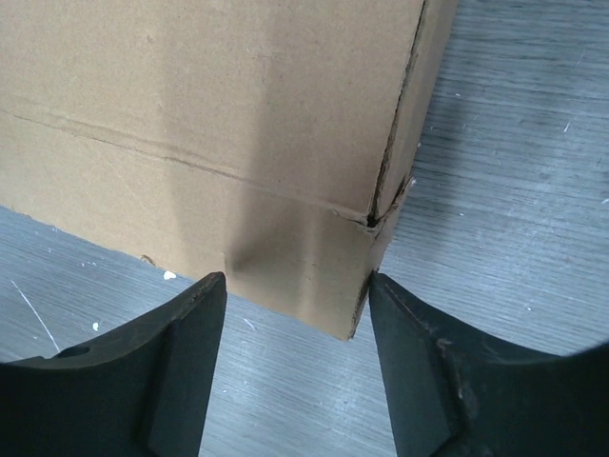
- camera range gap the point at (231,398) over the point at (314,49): 163 mm
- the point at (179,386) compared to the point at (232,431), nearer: The point at (179,386)
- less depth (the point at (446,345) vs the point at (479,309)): The point at (446,345)
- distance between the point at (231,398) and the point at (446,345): 237 mm
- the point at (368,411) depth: 233 mm
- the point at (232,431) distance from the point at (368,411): 119 mm
